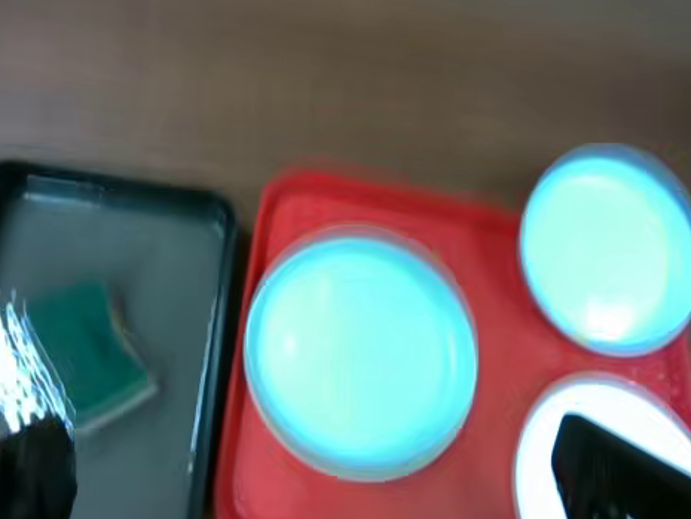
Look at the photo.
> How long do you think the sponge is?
9.7 centimetres
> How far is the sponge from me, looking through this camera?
33.3 centimetres
